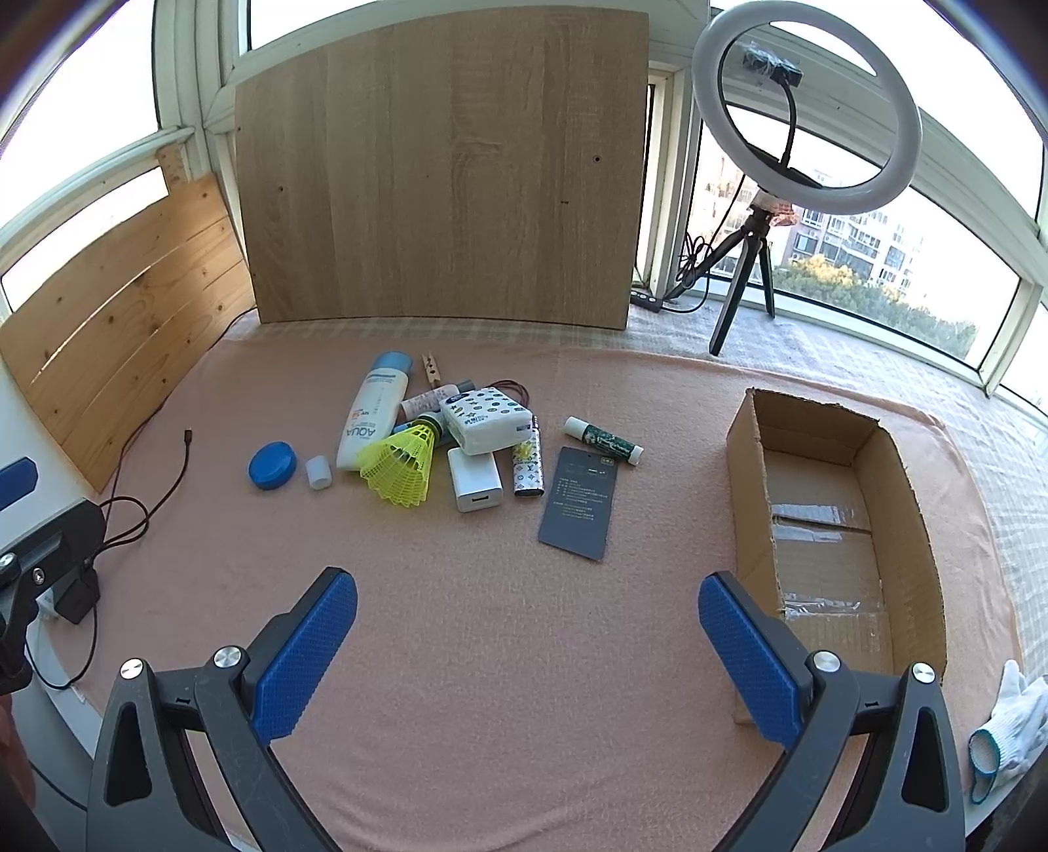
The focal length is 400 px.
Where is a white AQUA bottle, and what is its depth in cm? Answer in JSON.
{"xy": [371, 420], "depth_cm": 33.6}
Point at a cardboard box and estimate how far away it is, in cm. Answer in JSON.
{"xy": [750, 499], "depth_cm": 25.9}
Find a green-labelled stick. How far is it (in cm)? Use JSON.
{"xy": [603, 441], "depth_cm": 33.3}
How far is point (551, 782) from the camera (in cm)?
17.8
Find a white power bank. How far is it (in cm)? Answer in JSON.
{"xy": [477, 489], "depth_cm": 29.2}
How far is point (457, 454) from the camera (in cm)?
31.1
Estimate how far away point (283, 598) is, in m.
0.251
